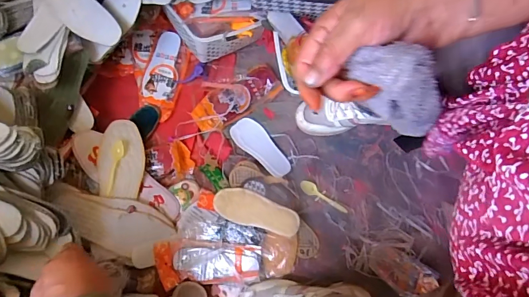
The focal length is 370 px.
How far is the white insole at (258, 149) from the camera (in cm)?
76.5
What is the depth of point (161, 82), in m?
0.803
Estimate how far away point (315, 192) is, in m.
0.749
